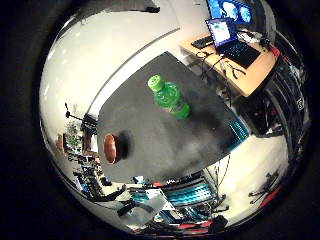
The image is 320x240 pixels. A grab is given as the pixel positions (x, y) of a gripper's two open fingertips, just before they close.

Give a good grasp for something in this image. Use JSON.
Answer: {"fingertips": [[153, 101], [174, 79]]}

